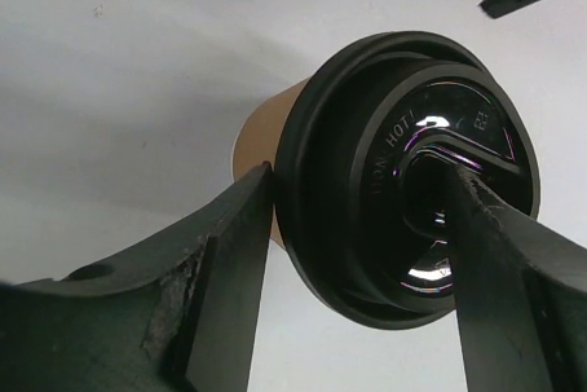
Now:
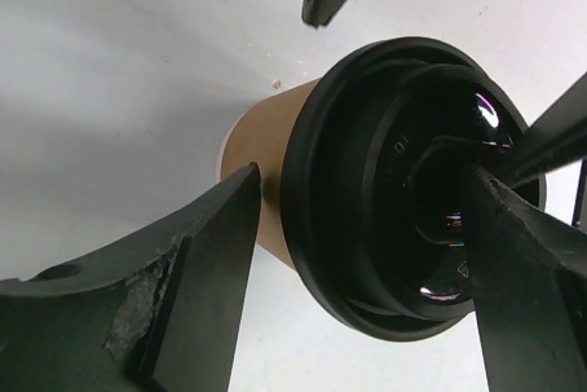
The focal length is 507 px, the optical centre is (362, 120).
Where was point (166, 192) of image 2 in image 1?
[181, 191]
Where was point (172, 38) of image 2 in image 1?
[185, 44]
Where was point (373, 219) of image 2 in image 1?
[351, 222]
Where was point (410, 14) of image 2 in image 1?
[427, 13]
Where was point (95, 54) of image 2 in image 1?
[112, 62]
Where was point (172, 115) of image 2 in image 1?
[186, 118]
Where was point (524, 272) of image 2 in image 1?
on the gripper
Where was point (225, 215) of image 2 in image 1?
on the gripper
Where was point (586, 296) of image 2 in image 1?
on the gripper
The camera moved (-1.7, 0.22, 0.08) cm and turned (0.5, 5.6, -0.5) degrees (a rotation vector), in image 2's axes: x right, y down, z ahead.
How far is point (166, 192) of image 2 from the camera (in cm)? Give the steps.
Same point in image 1: (181, 191)
Lens distortion: small
Corrected for the turn = (181, 191) rotated by (-0.5, -5.6, 0.5) degrees = (122, 197)
Parallax in x = 122 − 166 = -44 px
Pixels from centre = 122 − 362 = -240 px
Depth = (focal length × move right − pixels from centre × move ahead) ÷ parallax = (507 × (-1.7) − (-240) × 0.08) ÷ (-44) = (-861.9 − (-19.2)) ÷ (-44) = -842.7 ÷ (-44) = 19.2 cm
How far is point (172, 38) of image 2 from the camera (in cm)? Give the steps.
Same point in image 1: (185, 44)
Lens distortion: small
Corrected for the turn = (185, 44) rotated by (-0.5, -5.6, 0.5) degrees = (128, 44)
Parallax in x = 128 − 172 = -44 px
Pixels from centre = 128 − 362 = -234 px
Depth = (focal length × move right − pixels from centre × move ahead) ÷ parallax = (507 × (-1.7) − (-234) × 0.08) ÷ (-44) = (-861.9 − (-18.72)) ÷ (-44) = -843.18 ÷ (-44) = 19.2 cm
